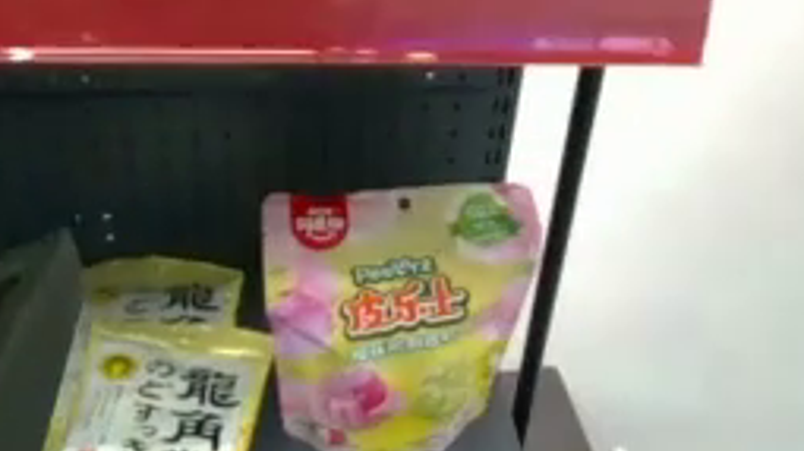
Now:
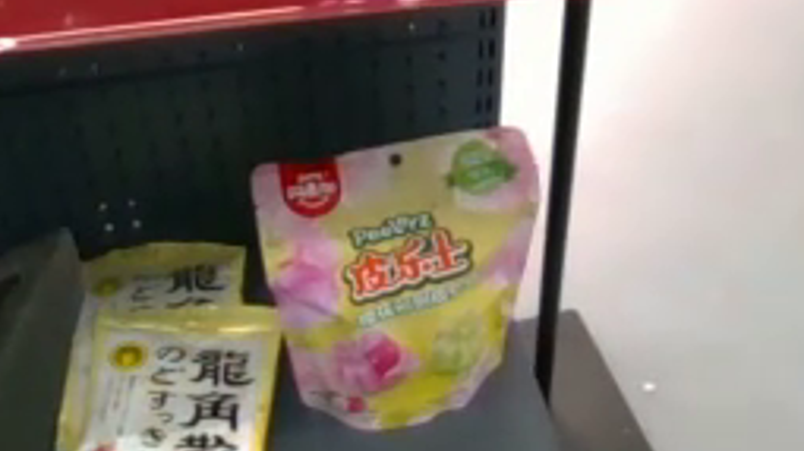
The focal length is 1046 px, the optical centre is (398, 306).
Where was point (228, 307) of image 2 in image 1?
[221, 328]
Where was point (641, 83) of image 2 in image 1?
[643, 152]
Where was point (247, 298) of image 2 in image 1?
[240, 321]
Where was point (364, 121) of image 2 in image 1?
[373, 163]
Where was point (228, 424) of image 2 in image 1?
[210, 443]
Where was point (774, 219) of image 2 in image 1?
[759, 299]
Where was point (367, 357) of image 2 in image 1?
[354, 393]
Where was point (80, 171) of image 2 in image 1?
[90, 180]
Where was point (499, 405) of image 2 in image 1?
out of view
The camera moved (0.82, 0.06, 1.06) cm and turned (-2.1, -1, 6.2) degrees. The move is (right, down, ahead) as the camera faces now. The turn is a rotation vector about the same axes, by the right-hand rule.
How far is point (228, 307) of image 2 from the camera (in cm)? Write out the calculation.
In image 1: (221, 328)
Lens distortion: small
Corrected for the turn = (221, 328) rotated by (2.1, 1, -6.2) degrees = (241, 308)
Shift in x = 241 - 228 = 13 px
Pixels from centre = 241 - 398 = -157 px
Depth = (focal length * move right - pixels from centre * move ahead) / shift = (1046 * 0.82 - (-157) * 1.06) / 13 = (857.72 - (-166.42)) / 13 = 1024.14 / 13 = 78.8 cm
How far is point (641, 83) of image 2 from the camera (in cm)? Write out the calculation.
In image 1: (643, 152)
Lens distortion: small
Corrected for the turn = (643, 152) rotated by (2.1, 1, -6.2) degrees = (644, 85)
Shift in x = 644 - 641 = 3 px, too small to triangulate
Estimated depth ~ 186.7 cm
